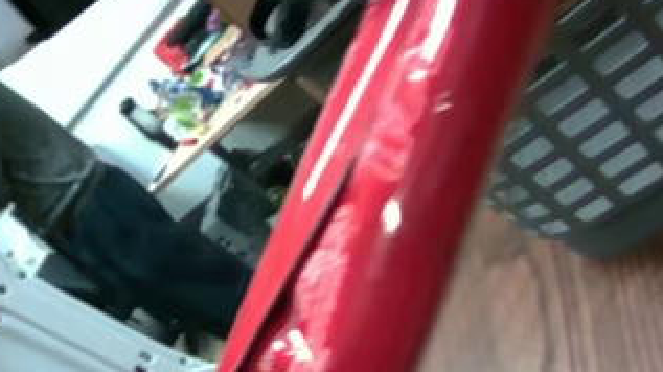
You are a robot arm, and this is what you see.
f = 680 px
distance from the spot at (118,53) to the spot at (553,59) (centimeters)? 251.1 centimetres
Please report the distance between the lens and the spot at (647,358). Give it in centimeters. 43.5 centimetres
Is the spot at (553,59) more than 100 centimetres from where the picture was taken? Answer yes or no. No
